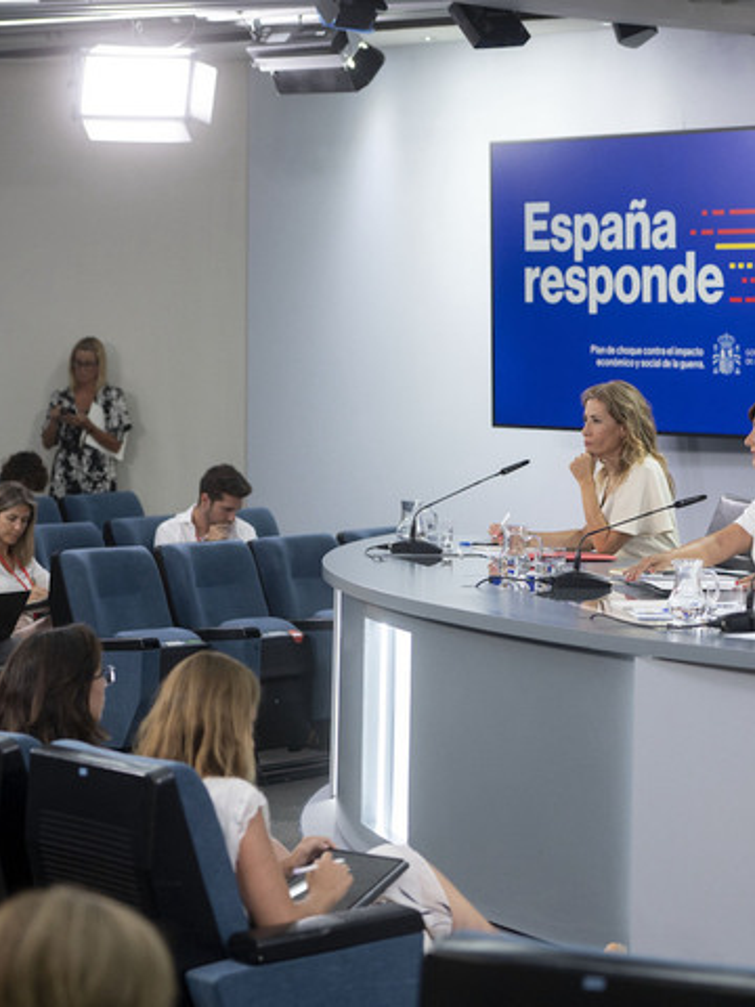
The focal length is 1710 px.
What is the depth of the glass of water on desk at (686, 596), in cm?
432.4
